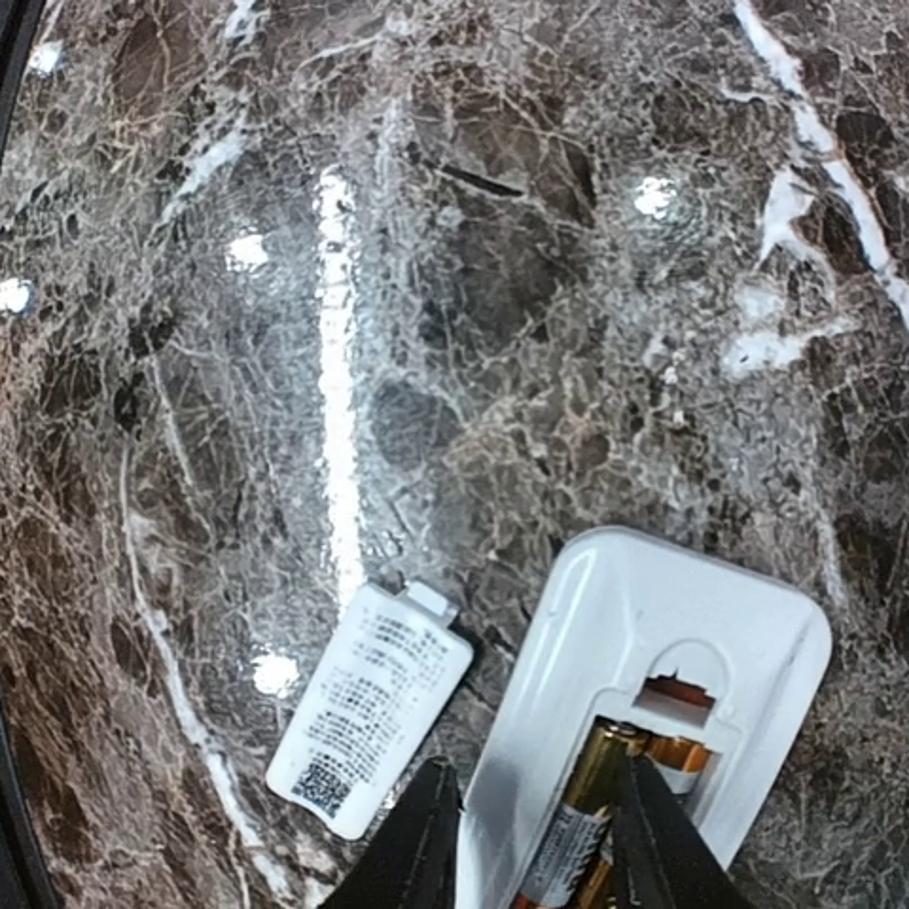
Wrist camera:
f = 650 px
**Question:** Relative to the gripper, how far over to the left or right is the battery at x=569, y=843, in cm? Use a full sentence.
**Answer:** The side offset from the fingertips to the battery at x=569, y=843 works out to 0.5 cm right.

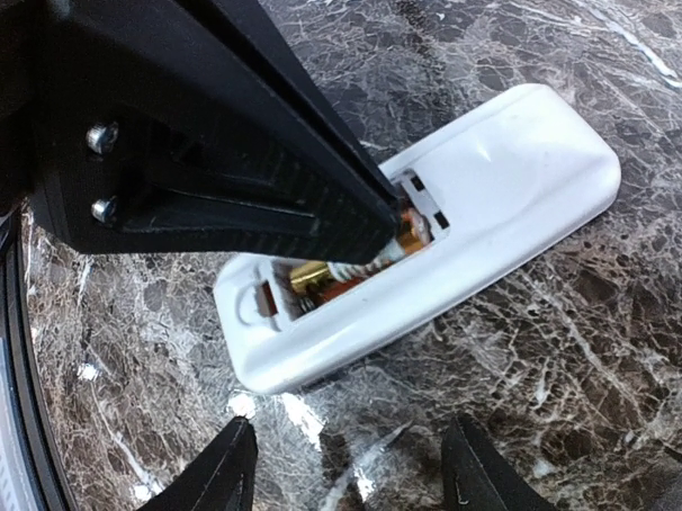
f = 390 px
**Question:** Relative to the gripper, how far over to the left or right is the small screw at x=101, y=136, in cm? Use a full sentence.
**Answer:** The side offset from the fingertips to the small screw at x=101, y=136 works out to 4.3 cm left.

